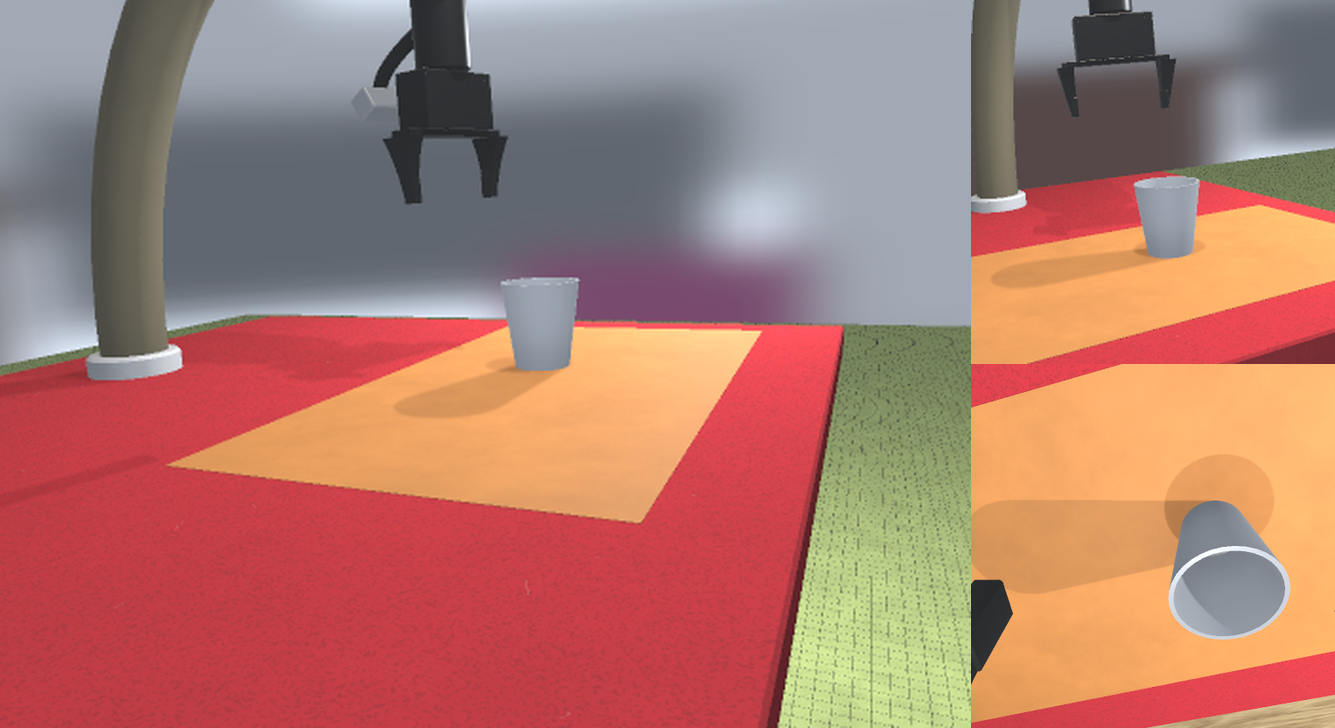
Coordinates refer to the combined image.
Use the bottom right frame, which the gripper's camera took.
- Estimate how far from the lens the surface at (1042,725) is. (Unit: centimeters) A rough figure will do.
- 42 cm.
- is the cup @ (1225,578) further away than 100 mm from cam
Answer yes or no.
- Yes.
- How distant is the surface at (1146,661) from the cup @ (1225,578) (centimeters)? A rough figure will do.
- 15 cm.
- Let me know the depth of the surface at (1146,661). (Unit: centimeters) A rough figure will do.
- 36 cm.
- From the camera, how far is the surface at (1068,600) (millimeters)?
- 312 mm.
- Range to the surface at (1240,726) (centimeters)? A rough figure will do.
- 65 cm.
